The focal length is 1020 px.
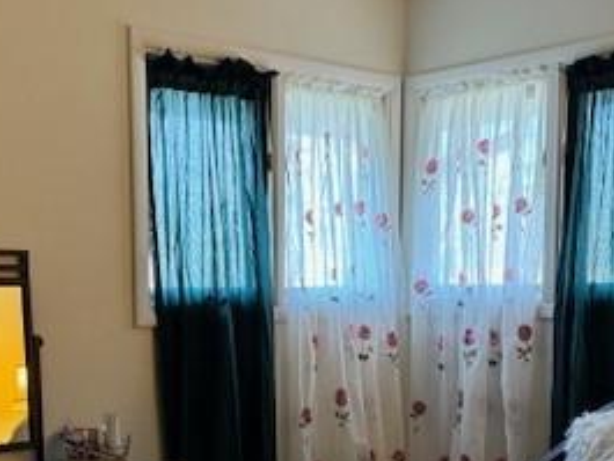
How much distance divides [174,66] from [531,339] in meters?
1.66

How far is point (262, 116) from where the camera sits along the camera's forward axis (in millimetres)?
3862

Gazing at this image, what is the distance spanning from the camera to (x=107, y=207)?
340cm

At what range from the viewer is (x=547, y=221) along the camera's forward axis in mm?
3918

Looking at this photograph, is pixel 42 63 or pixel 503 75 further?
pixel 503 75

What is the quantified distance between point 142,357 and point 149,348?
0.04m

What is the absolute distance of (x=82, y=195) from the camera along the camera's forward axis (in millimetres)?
3333

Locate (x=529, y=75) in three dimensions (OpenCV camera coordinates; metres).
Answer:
(0.83, -0.57, 4.04)

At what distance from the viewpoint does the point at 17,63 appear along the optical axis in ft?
10.5

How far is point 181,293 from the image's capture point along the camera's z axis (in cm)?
353

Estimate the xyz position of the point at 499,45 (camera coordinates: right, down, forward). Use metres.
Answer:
(0.74, -0.71, 4.17)

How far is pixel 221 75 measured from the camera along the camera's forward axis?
372 cm

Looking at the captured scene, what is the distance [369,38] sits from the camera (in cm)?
434

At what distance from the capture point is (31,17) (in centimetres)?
324

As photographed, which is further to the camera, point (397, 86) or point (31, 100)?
point (397, 86)

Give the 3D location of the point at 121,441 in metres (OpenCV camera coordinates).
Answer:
(-0.60, 0.68, 3.22)

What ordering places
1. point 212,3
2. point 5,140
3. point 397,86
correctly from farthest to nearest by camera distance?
point 397,86
point 212,3
point 5,140

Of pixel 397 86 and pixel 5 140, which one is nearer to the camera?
pixel 5 140

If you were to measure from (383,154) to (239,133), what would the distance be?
792mm

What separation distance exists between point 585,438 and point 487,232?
4.00ft

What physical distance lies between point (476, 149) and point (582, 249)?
0.63 m

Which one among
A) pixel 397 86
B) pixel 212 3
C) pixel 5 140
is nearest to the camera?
pixel 5 140

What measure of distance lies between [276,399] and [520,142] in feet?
4.40
